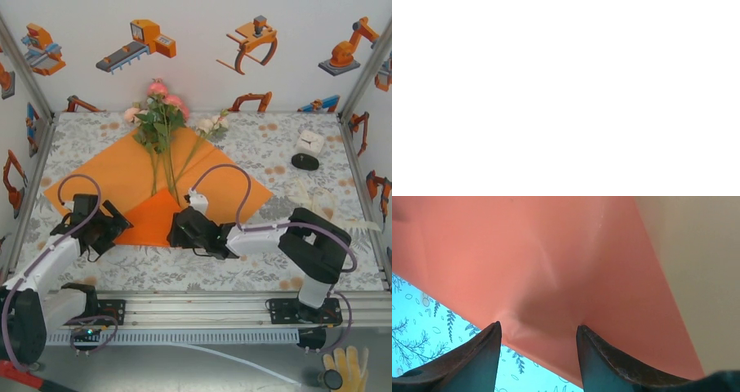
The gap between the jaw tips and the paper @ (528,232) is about 6.2 cm.
